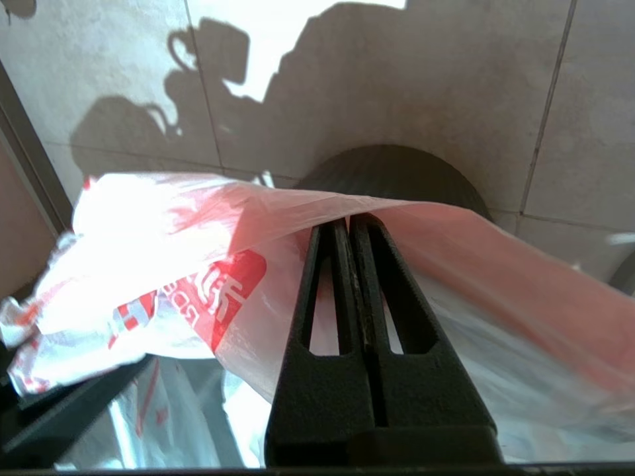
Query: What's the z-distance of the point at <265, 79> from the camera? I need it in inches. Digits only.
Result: 15
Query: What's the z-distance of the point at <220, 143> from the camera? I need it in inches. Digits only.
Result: 18
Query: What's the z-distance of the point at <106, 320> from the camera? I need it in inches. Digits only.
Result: 6
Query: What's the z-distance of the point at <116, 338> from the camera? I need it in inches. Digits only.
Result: 6
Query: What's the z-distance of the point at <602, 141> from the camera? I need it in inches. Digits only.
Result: 12
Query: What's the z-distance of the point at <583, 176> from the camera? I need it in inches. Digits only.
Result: 13
